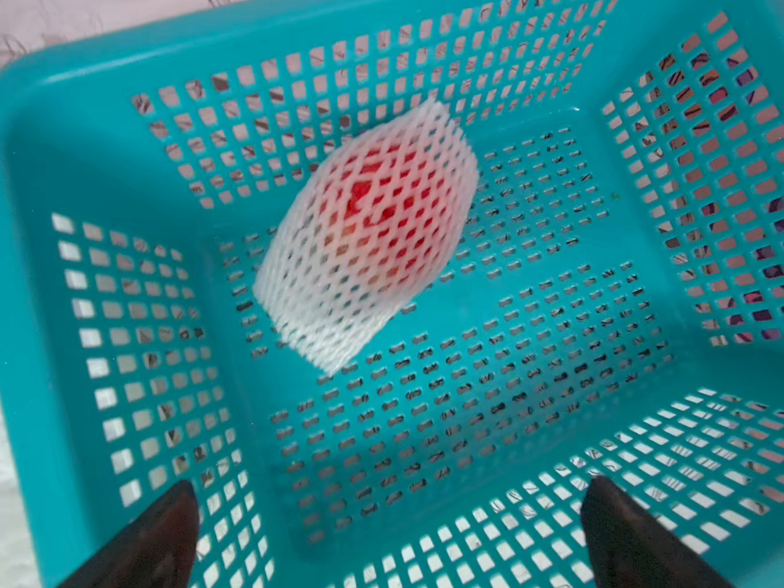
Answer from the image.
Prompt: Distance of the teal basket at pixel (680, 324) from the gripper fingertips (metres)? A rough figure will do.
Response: 0.26

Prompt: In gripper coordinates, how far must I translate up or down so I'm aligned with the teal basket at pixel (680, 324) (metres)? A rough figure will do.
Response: down by 0.05

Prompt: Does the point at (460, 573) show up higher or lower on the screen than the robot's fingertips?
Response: lower

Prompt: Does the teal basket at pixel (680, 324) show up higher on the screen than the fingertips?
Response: yes

